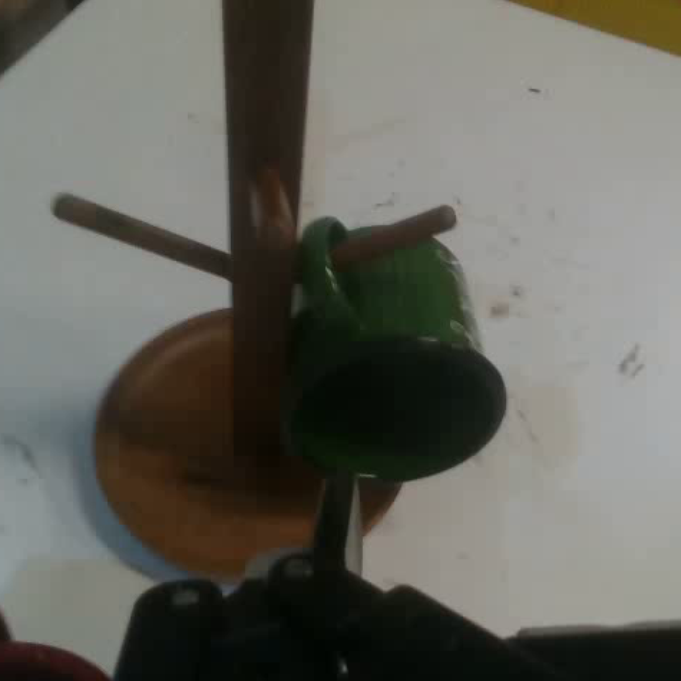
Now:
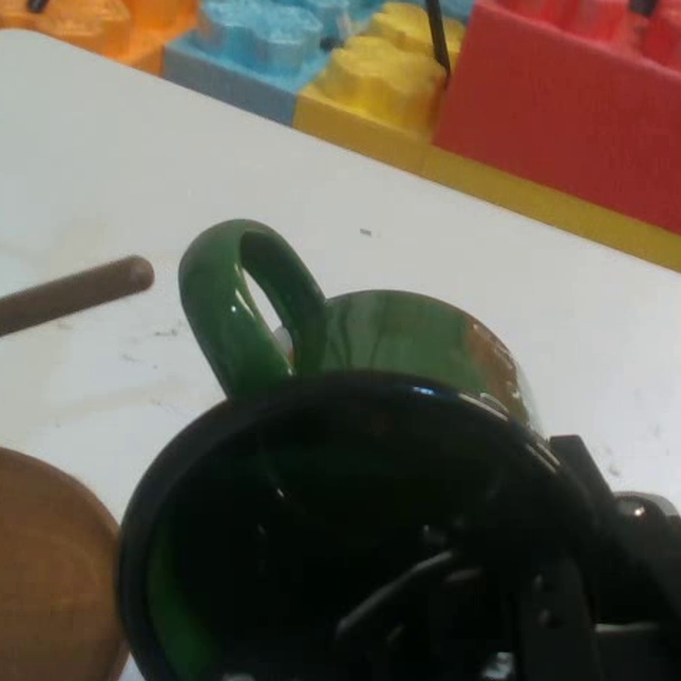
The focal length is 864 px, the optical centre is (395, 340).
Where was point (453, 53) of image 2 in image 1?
out of view
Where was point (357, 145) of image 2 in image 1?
out of view
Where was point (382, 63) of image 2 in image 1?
out of view
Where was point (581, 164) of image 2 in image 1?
out of view
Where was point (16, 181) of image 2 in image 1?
hidden
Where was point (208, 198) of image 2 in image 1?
[398, 67]
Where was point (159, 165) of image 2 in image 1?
[352, 37]
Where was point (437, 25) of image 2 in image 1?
out of view
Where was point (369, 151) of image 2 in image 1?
out of view
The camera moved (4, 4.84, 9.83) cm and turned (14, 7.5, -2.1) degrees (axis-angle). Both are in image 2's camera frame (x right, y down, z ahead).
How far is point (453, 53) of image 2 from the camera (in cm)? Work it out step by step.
Same point in image 1: out of view, so can't triangulate
Depth: about 103.8 cm
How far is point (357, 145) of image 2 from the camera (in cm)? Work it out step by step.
Same point in image 1: out of view, so can't triangulate
Depth: about 94.0 cm
